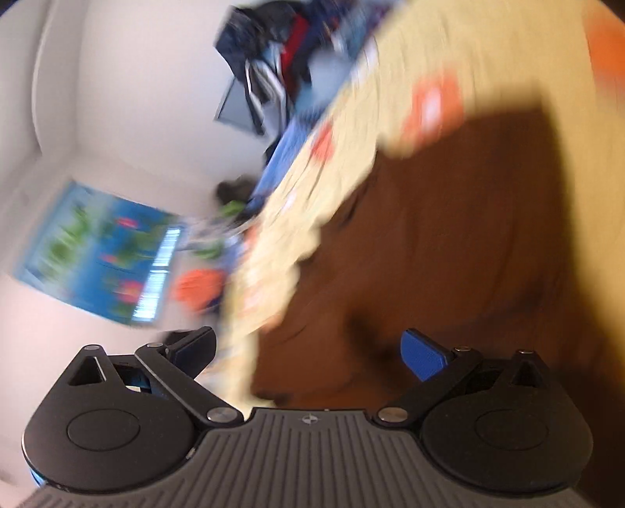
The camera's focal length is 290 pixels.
How far off is the bedspread at (391,98) from whoever took this picture? Report lengths in centimetres.
33.9
Check the photo: how much farther is pixel (251,15) than the brown garment at (449,235)? Report lengths in centimetres.
121.3
I want to know how far pixel (384,117) is from the camera. Report lengths in centimetres.
34.2
Need depth of pixel (515,266) from the camera. Report lengths in centimetres.
13.2
